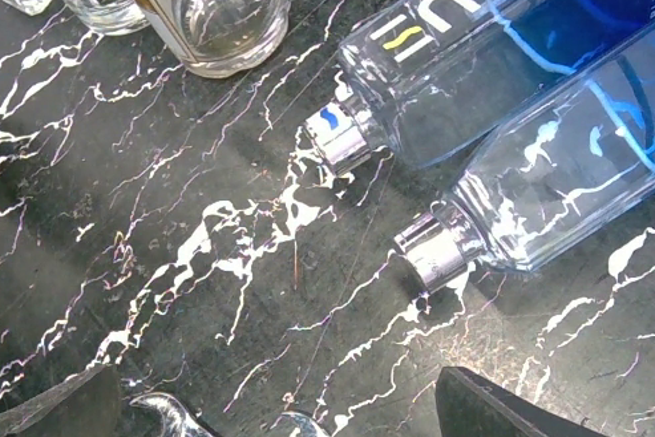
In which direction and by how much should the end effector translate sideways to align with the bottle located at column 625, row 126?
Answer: About 5.6 inches to the right.
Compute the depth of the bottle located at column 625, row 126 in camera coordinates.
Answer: The bottle located at column 625, row 126 sits about 9.2 inches away.
